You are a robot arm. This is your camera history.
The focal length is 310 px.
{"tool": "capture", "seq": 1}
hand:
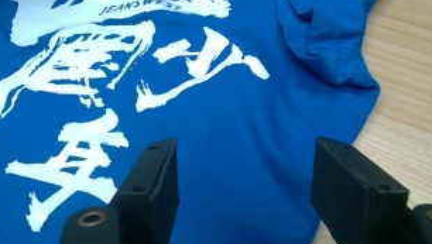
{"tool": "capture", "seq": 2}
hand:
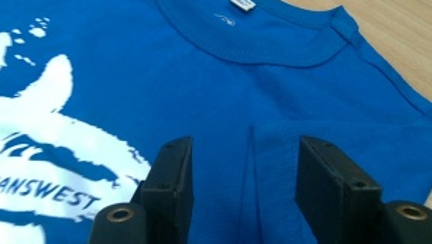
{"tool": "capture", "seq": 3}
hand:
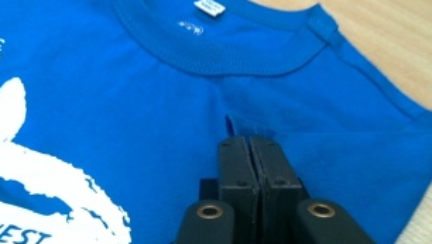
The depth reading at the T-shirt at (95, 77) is 16 centimeters.
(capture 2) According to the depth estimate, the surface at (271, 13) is 19 centimeters from the camera.
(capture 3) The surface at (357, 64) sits 16 centimeters from the camera.
